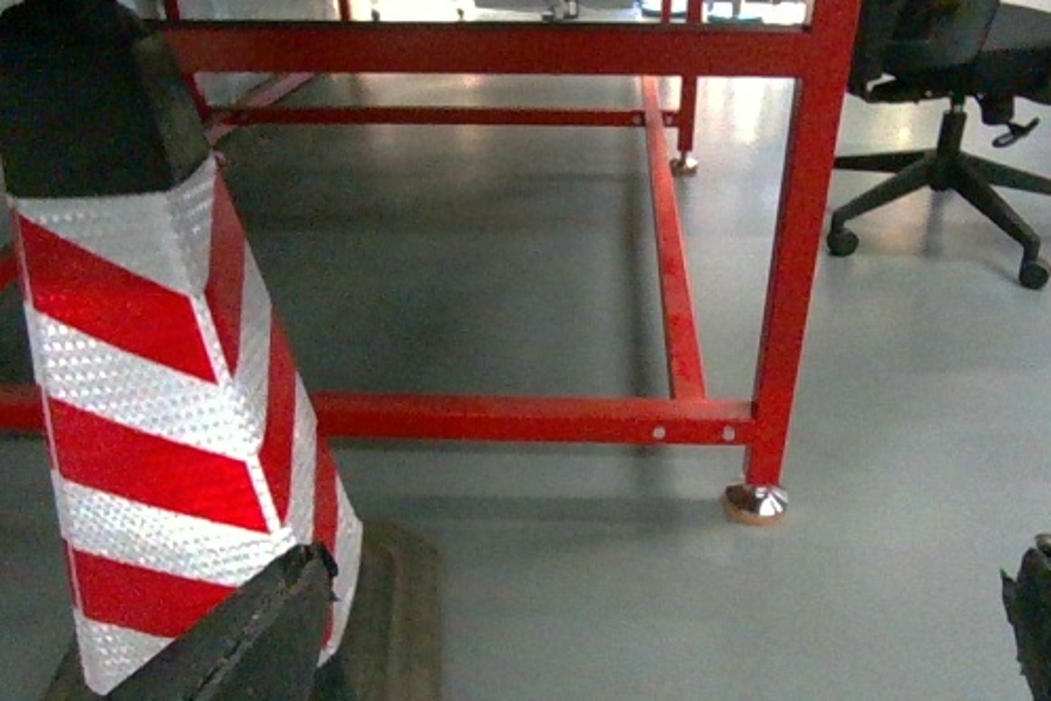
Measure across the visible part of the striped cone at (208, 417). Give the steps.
Real size: about 20.4 cm
Edge pixels: (50, 443), (309, 401)
Size in pixels = sqrt((309 - 50)^2 + (443 - 401)^2) = 262 px
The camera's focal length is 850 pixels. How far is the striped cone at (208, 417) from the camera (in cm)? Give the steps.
Distance = focal length * real size / size in pixels = 850 * 20.4 / 262 = 66.2 cm
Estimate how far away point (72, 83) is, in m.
0.525
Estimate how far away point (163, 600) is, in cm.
67.1
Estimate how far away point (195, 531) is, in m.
0.651
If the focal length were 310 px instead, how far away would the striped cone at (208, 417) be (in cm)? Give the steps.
Distance = focal length * real size / size in pixels = 310 * 20.4 / 262 = 24.1 cm
